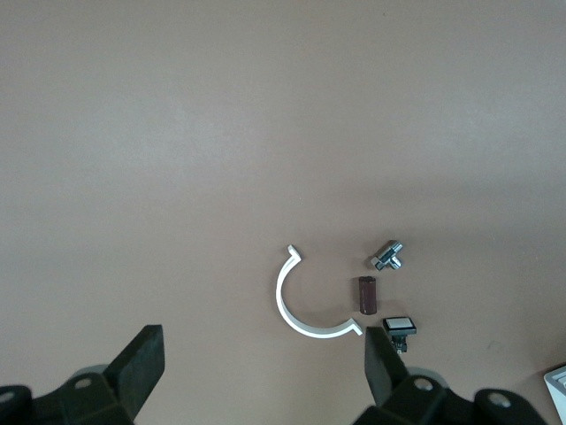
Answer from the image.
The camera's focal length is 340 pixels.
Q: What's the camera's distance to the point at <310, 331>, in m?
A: Roughly 0.608 metres
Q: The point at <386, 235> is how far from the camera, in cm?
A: Roughly 59.7 centimetres
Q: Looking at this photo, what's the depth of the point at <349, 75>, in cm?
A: Roughly 55.7 centimetres
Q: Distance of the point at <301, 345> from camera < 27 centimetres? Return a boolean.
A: False
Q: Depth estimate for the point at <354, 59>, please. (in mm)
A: Roughly 554 millimetres
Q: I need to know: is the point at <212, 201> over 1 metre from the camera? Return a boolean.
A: False
